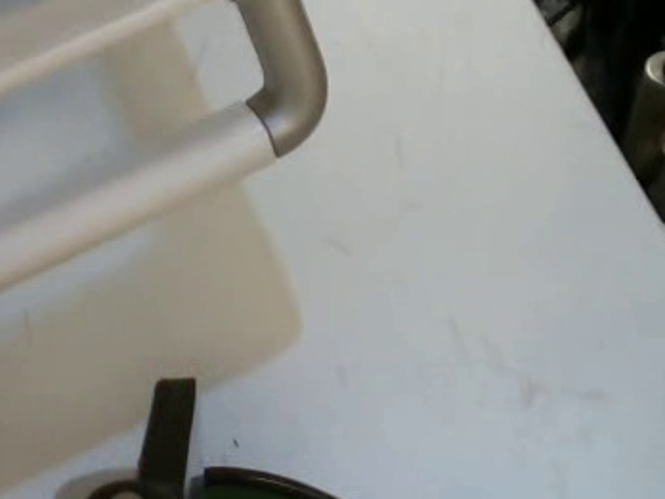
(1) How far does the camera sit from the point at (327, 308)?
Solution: 40.4 centimeters.
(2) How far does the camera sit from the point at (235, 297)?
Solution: 40.8 centimeters.
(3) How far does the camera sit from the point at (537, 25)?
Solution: 45.0 centimeters.
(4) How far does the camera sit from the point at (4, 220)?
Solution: 30.0 centimeters.
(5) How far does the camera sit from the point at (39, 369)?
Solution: 40.0 centimeters.
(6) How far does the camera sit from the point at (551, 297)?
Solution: 40.2 centimeters.
